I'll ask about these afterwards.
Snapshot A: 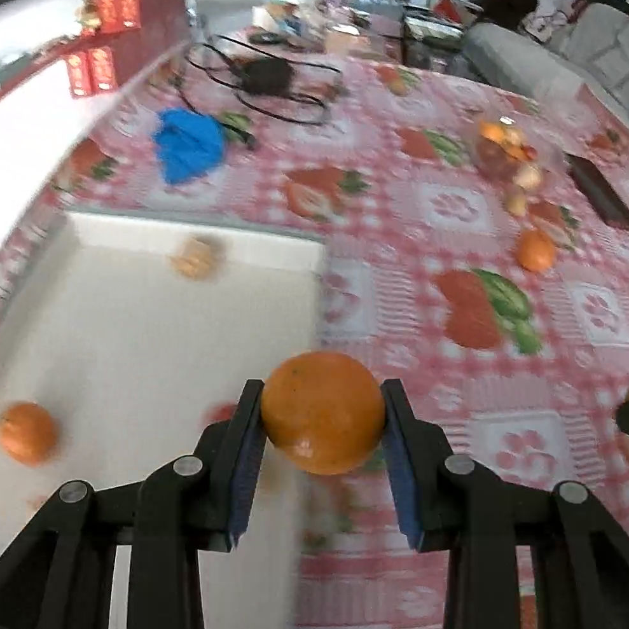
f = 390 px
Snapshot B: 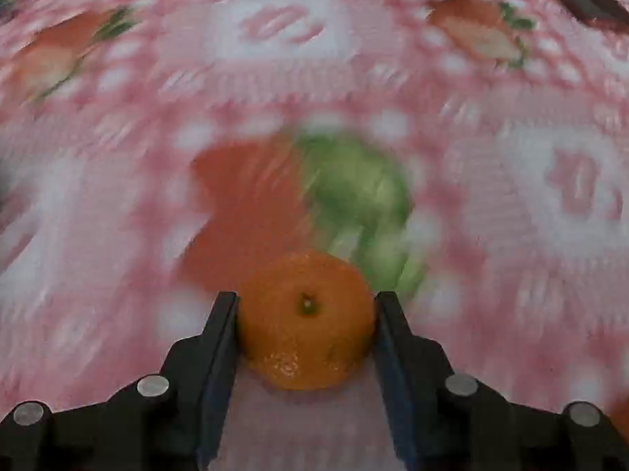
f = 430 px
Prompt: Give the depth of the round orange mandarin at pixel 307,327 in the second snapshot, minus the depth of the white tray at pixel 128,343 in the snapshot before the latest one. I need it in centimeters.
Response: -12.8 cm

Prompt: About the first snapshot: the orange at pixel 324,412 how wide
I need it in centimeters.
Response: approx. 3.3 cm

